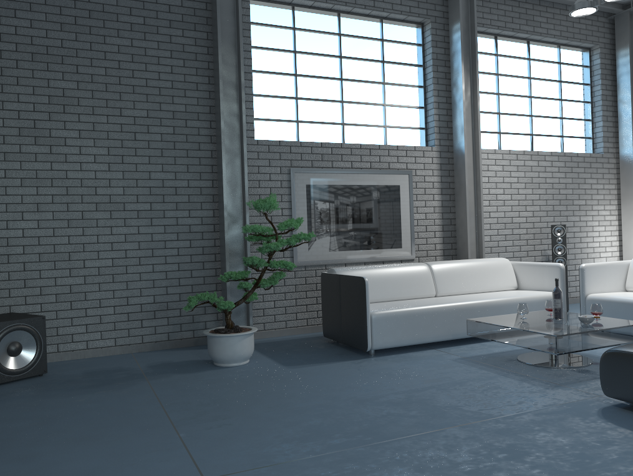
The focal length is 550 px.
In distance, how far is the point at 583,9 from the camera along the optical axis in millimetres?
5559

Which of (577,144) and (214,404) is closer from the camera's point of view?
(214,404)

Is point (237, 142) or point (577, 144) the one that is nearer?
point (237, 142)

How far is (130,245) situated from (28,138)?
1237 millimetres

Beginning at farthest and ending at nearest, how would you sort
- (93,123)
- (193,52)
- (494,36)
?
(494,36), (193,52), (93,123)

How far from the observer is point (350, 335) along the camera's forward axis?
4.74m

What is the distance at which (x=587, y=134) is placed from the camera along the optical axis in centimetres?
775

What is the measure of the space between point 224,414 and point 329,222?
3.02 meters

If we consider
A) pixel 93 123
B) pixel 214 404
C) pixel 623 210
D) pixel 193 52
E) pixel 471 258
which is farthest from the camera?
pixel 623 210

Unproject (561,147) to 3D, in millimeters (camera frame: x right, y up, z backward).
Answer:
(3345, 1230, -7554)

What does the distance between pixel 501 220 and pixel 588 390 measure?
12.1 feet

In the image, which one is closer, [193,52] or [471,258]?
[193,52]

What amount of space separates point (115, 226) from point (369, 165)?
8.95ft

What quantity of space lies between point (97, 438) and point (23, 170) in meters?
2.82

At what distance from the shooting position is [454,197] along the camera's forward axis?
656cm

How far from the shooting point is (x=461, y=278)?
18.4 ft

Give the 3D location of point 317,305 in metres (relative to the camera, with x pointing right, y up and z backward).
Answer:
(0.01, -0.71, -5.82)

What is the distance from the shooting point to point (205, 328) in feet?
17.5

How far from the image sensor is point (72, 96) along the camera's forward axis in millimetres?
4886

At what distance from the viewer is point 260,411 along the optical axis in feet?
10.5

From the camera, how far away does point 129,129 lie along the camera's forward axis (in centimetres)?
507

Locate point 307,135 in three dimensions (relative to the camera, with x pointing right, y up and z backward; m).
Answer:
(-0.10, 1.12, -6.01)

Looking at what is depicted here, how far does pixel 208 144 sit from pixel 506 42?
4.27m
